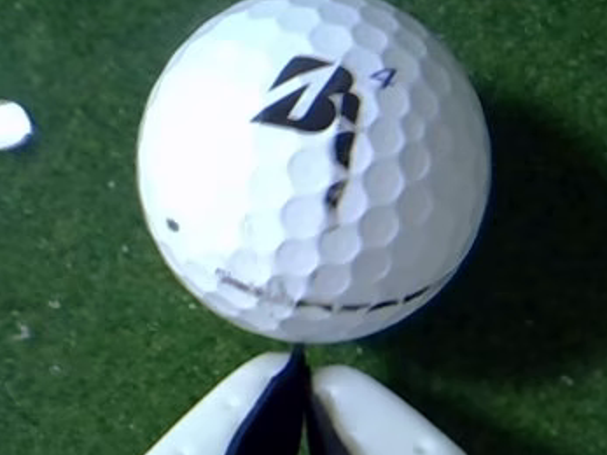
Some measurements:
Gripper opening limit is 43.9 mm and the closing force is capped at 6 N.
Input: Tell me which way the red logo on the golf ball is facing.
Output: The logo on the golf ball is black, not red, and it faces up toward the camera.
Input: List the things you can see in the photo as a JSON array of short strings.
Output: ["white golf ball", "green surface", "white gripper fingertips", "small white object at the left edge"]
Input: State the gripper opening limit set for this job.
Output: The gripper opening limit is 43.9 mm.
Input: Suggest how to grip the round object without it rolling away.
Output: Center the fingers, then close gently on both sides.
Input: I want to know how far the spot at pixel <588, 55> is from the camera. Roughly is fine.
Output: Roughly 13 cm.
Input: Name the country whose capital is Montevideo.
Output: Montevideo is the capital of Uruguay.
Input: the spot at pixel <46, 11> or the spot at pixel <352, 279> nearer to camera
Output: The spot at pixel <352, 279>.
